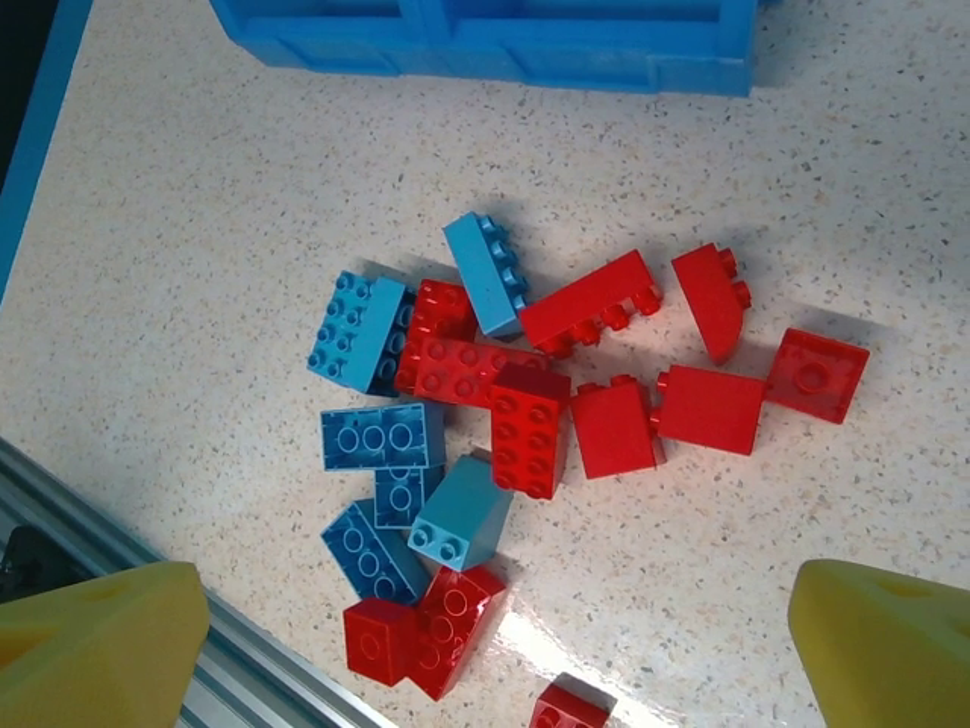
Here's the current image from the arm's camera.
The longest measurement of the red lego at x=567, y=317 is around 6.2cm.
The long blue brick at x=396, y=436 is approximately 3.1cm in width.
As the crow flies, the red lego at x=567, y=317 to the long blue brick at x=396, y=436 is 10.2cm.
The physical width of the red lego at x=567, y=317 comes out to 2.7cm.
